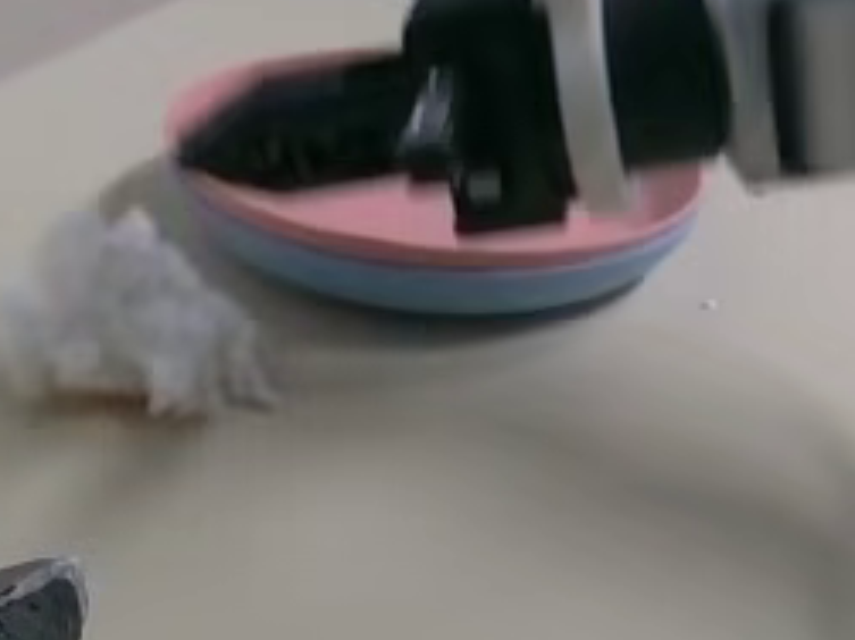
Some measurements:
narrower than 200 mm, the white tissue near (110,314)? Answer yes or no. Yes.
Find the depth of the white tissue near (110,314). About 366 mm.
